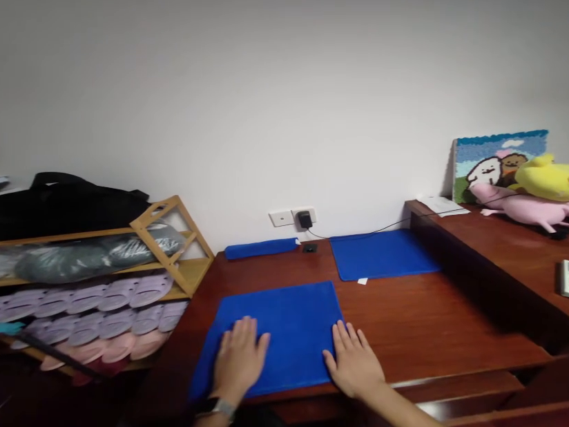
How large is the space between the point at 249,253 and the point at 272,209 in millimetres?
254

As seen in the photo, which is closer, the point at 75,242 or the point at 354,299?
the point at 354,299

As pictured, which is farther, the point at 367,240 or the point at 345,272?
the point at 367,240

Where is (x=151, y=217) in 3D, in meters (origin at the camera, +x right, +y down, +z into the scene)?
(-0.353, 0.011, 0.668)

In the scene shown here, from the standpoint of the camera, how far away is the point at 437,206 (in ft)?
2.387

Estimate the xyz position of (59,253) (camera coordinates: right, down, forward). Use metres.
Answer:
(-0.613, 0.144, 0.727)

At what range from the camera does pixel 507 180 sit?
681mm

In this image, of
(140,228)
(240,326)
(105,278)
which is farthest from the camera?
(105,278)

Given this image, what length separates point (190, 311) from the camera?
28.86 inches

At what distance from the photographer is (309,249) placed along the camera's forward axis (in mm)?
894

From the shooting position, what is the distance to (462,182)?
70.0 centimetres

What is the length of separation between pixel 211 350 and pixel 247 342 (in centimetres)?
9.1

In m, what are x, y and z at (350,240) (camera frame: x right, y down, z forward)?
(0.269, 0.142, 0.876)

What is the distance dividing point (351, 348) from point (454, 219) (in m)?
0.574

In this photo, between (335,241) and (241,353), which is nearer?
(241,353)

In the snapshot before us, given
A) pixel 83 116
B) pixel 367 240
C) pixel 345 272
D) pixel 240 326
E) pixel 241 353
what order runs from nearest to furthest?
pixel 241 353 < pixel 240 326 < pixel 345 272 < pixel 367 240 < pixel 83 116

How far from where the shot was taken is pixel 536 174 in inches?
18.54

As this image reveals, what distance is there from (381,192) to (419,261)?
355 millimetres

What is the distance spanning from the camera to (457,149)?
0.666 meters

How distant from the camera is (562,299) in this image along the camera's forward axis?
0.346 meters

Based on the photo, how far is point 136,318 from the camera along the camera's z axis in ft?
3.162

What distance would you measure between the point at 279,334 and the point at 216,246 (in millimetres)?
552

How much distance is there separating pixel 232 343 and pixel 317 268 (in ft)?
1.195
